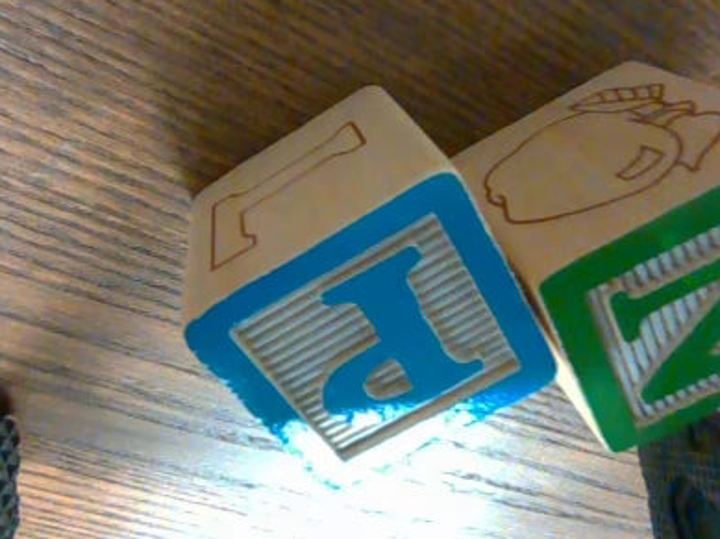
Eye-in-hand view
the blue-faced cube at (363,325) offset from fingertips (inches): 0.3 to the right, 1.5 up and 0.9 back
